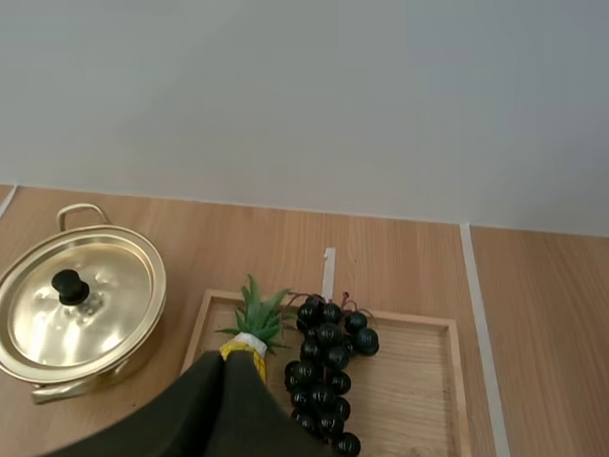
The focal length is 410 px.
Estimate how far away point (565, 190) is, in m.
0.449
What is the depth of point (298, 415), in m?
0.345
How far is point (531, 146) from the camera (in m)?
0.411
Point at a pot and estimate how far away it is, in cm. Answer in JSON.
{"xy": [74, 300], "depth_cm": 37.0}
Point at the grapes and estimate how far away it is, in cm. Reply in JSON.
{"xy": [325, 365], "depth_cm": 35.8}
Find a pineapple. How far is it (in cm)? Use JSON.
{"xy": [245, 336], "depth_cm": 37.0}
